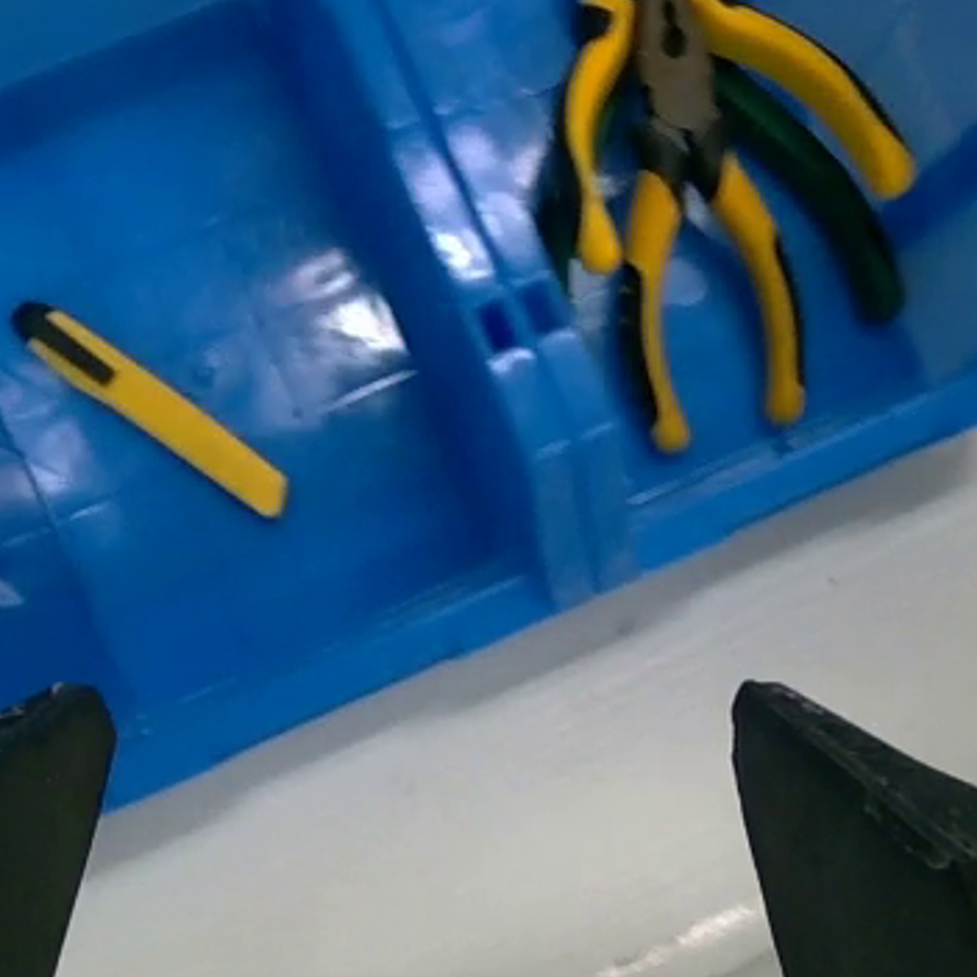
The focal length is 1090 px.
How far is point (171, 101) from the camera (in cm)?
34.6
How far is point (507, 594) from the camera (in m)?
0.29
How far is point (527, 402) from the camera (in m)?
0.24
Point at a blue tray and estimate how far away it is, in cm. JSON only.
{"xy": [240, 137], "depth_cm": 34.7}
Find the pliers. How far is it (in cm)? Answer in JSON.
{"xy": [655, 20], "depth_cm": 31.4}
